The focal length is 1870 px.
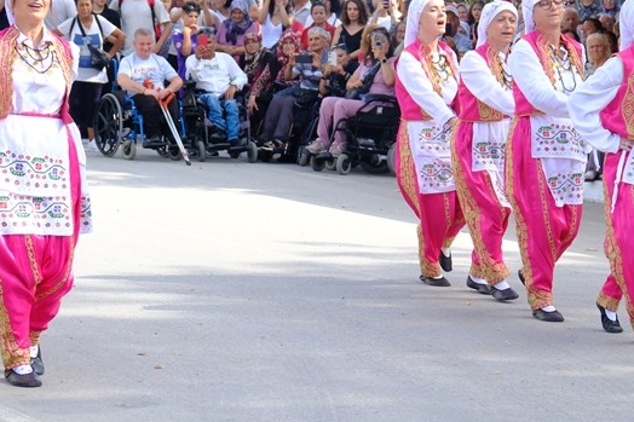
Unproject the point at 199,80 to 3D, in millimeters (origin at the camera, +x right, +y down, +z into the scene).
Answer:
(-1251, -1387, 19879)

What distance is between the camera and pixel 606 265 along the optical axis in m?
12.6

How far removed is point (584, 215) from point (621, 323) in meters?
5.53

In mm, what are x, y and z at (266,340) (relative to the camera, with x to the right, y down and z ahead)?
(-258, 667, 9652)

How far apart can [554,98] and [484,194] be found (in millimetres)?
974

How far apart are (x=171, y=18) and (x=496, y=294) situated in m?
10.7

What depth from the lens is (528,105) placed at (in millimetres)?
10400

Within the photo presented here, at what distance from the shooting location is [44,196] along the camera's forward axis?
8.36 meters

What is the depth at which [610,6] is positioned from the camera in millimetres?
22333

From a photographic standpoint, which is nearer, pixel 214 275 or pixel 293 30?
pixel 214 275

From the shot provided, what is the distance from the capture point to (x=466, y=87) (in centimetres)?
1096

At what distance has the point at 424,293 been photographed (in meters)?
11.2

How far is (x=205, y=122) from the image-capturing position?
19898mm

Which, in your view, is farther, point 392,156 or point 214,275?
point 392,156

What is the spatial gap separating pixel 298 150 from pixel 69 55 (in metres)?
11.4

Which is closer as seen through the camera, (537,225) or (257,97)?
(537,225)

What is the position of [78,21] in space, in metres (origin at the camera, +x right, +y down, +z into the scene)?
(-2.44, -1.94, 19.20)

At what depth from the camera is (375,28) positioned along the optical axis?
731 inches

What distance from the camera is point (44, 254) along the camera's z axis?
8.45 meters

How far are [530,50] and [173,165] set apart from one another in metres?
9.32

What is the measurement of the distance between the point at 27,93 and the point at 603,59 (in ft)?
34.1
